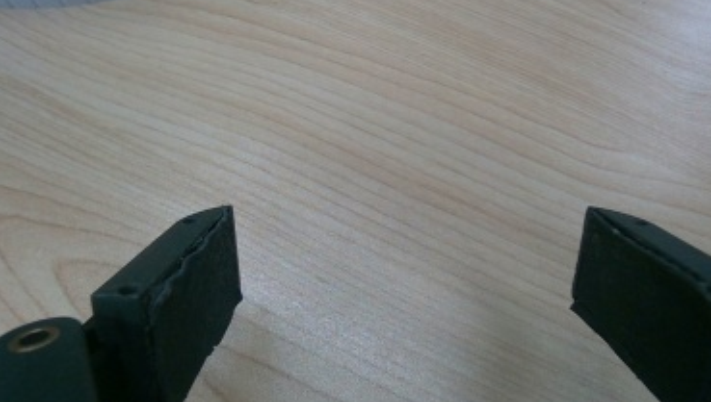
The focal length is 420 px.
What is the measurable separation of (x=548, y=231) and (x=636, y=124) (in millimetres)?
67

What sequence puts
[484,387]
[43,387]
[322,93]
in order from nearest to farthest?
[43,387]
[484,387]
[322,93]

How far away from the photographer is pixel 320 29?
0.589ft

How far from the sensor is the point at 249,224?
0.427ft

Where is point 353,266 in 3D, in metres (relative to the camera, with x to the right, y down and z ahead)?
(-0.001, 0.019, 0.124)

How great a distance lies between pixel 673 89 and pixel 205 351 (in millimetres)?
198

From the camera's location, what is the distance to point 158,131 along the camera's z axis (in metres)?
0.147

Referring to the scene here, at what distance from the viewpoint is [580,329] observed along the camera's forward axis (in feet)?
0.380

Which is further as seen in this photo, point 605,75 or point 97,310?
point 605,75

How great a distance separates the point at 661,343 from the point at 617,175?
10.1cm

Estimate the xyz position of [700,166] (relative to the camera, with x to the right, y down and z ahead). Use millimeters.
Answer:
(126, -13, 148)

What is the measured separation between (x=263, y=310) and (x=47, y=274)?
0.062 m

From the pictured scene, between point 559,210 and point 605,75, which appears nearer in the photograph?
point 559,210

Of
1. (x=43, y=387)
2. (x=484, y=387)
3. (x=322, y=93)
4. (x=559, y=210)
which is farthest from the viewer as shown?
(x=322, y=93)

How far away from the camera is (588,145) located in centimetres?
15.1

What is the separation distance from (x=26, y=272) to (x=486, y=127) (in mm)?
152

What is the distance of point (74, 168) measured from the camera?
0.138 meters

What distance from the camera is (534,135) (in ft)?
0.501

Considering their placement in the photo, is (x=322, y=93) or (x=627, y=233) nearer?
(x=627, y=233)

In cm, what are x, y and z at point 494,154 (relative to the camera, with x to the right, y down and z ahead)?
(4.9, -1.6, 14.7)

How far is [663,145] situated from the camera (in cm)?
15.3

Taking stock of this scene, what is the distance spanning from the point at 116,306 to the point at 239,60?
12.9cm

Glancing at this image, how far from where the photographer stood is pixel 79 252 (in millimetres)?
123
